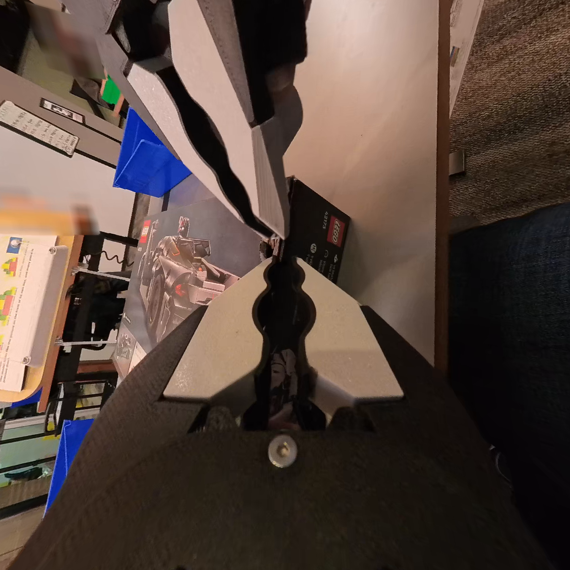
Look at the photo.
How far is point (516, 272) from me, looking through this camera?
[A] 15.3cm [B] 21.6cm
A
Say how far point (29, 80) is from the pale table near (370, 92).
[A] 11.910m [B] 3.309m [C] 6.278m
C
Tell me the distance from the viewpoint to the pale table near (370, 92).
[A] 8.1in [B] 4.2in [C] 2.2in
A
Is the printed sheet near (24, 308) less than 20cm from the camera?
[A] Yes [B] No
B
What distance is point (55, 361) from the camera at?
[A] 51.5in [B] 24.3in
A
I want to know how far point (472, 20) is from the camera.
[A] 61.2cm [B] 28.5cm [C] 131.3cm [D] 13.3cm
A
